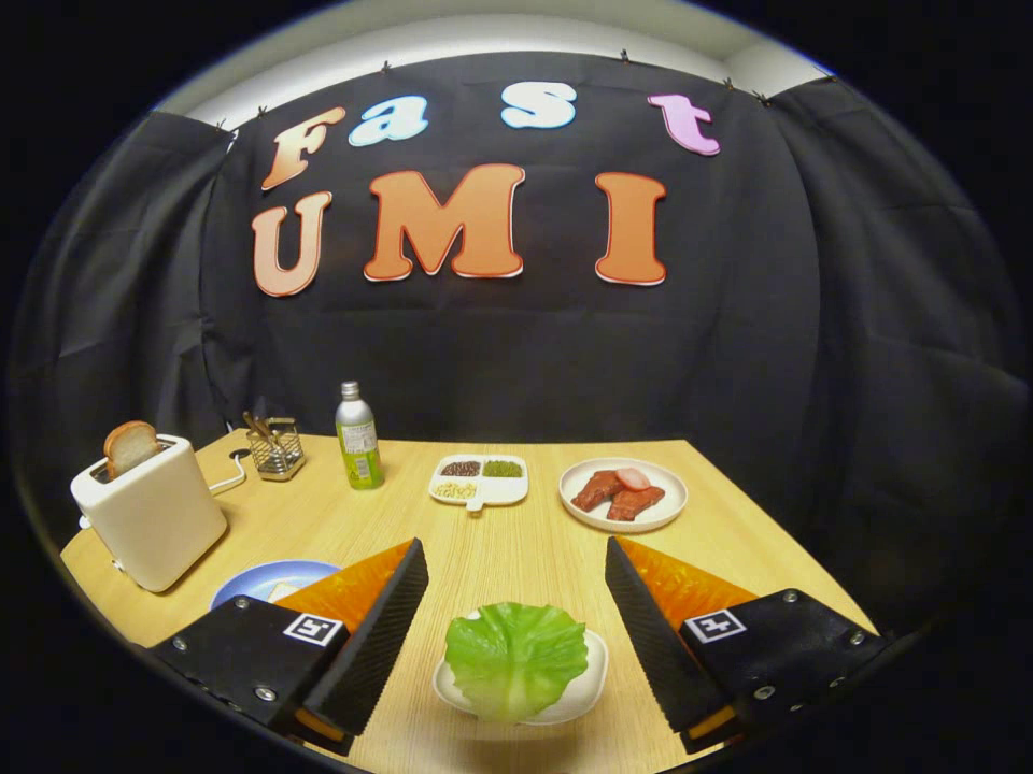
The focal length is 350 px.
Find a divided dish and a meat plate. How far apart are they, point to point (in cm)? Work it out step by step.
Divided dish: at (478, 479), depth ≈ 55.7 cm
Meat plate: at (622, 495), depth ≈ 49.3 cm
Gap across the image ≈ 22.0 cm
Depth gap = 55.7 - 49.3 = 6.4 cm
Total distance = √(gap across the image² + depth gap²) = √(22.0² + 6.4²) = 22.9 cm
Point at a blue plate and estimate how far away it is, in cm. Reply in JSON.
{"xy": [256, 583], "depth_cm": 25.0}
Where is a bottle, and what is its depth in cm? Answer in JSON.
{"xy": [356, 435], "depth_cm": 50.1}
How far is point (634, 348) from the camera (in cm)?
74.7
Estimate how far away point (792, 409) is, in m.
0.696
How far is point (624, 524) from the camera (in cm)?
42.1
